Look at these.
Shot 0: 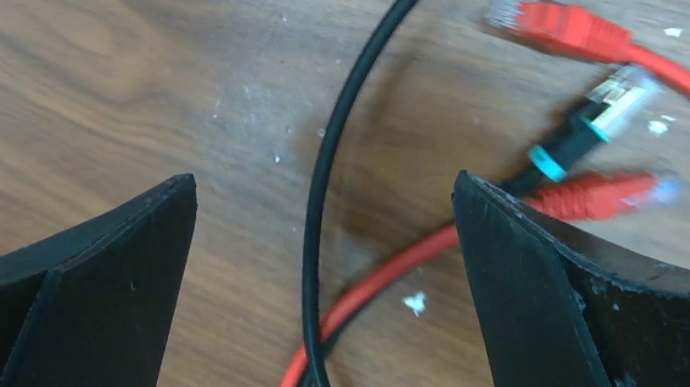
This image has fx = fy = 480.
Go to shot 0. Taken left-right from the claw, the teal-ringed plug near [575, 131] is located 0.081 meters to the right.
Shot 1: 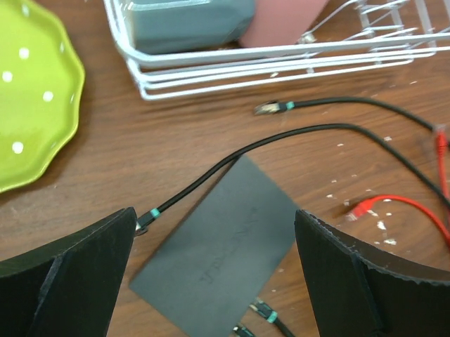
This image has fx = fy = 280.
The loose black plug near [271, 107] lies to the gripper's right.
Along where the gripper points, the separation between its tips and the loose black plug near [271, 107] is 0.176 meters.
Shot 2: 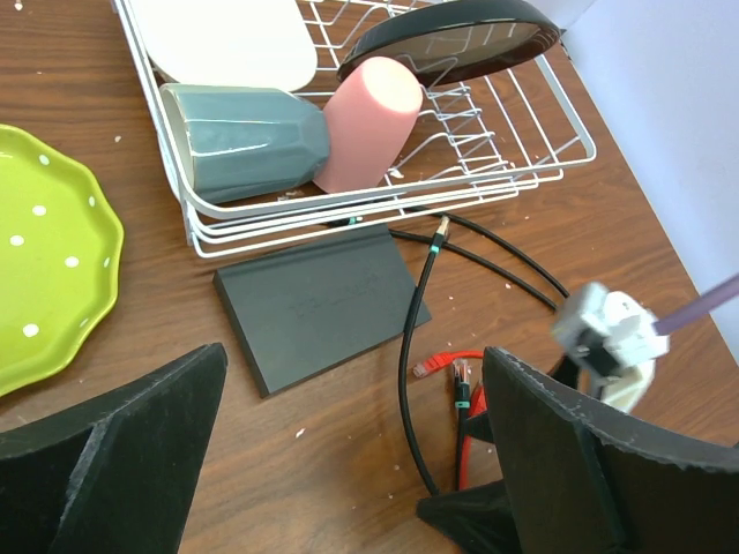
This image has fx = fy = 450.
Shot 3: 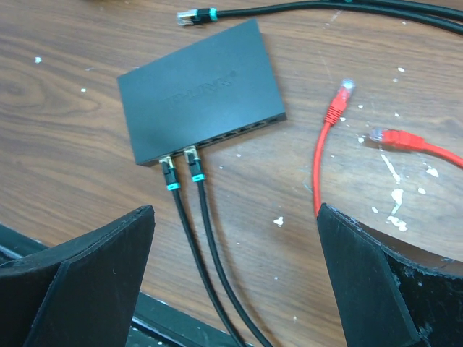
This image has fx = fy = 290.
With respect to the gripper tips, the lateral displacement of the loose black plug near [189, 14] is 0.050 meters to the left.
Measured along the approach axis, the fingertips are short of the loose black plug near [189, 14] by 0.245 meters.
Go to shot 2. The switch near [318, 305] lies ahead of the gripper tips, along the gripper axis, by 0.142 meters.
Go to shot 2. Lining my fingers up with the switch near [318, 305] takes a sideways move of 0.037 meters to the left.
